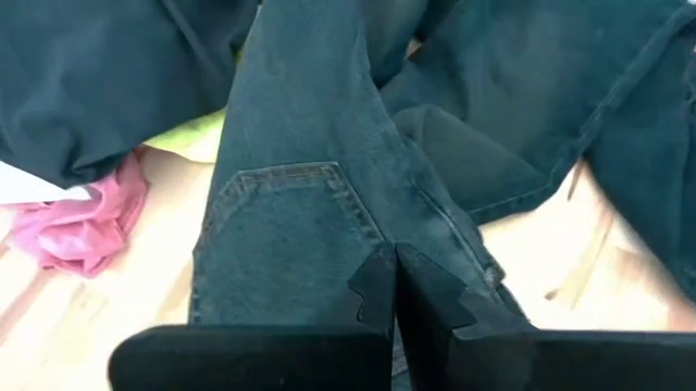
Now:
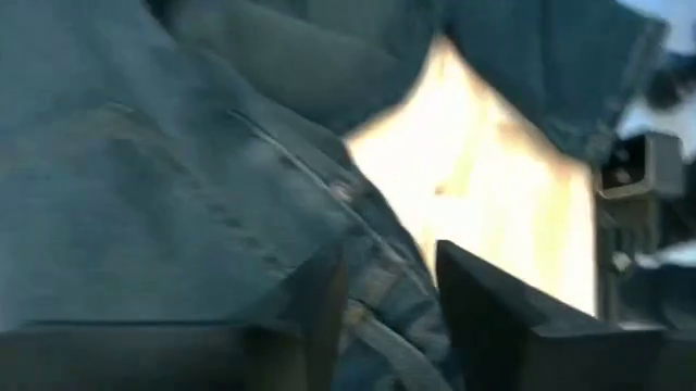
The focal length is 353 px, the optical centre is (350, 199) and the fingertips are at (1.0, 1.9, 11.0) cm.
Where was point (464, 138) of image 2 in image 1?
[583, 255]
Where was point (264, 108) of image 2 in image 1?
[448, 196]
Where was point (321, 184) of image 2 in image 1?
[479, 266]
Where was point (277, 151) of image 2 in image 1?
[450, 230]
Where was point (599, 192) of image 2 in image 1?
out of view
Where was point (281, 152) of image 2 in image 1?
[452, 231]
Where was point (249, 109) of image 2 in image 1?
[438, 194]
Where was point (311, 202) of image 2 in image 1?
[469, 278]
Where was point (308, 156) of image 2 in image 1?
[471, 240]
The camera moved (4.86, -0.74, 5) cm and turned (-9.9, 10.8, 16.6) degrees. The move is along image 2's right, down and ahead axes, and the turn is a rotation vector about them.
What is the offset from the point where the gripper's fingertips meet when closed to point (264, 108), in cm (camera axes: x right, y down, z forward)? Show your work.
Same point in image 1: (448, 196)
Lens distortion: small
Without the rotation = (448, 196) rotated by (9.9, -10.8, -16.6) degrees = (368, 118)
Shift in x = 368 - 264 = 104 px
Pixels from centre = 368 - 350 = 18 px
Depth = (focal length * move right - pixels from centre * move ahead) / shift = (353 * 4.86 - 18 * 5) / 104 = (1715.58 - 90) / 104 = 1625.58 / 104 = 15.6 cm
Right of the camera = (x - centre x) * depth / focal length = (264 - 350) * 15.6 / 353 = -3.8 cm
Down from the camera = (y - centre y) * depth / focal length = (108 - 199) * 15.6 / 353 = -4.0 cm
Offset = (right, down, depth) - fingertips = (-3.8, -4.0, 15.6) - (1.0, 1.9, 11.0) = (-4.8, -5.9, 4.6) cm
If I closed now, would that point be between the fingertips? no
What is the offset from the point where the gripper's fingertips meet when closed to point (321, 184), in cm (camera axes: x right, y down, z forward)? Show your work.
Same point in image 1: (479, 266)
Lens distortion: small
Without the rotation = (479, 266) rotated by (9.9, -10.8, -16.6) degrees = (412, 175)
Shift in x = 412 - 321 = 91 px
Pixels from centre = 412 - 350 = 62 px
Depth = (focal length * move right - pixels from centre * move ahead) / shift = (353 * 4.86 - 62 * 5) / 91 = (1715.58 - 310) / 91 = 1405.58 / 91 = 15.4 cm
Right of the camera = (x - centre x) * depth / focal length = (321 - 350) * 15.4 / 353 = -1.3 cm
Down from the camera = (y - centre y) * depth / focal length = (184 - 199) * 15.4 / 353 = -0.7 cm
Offset = (right, down, depth) - fingertips = (-1.3, -0.7, 15.4) - (1.0, 1.9, 11.0) = (-2.3, -2.6, 4.4) cm
If I closed now, would that point be between the fingertips? no
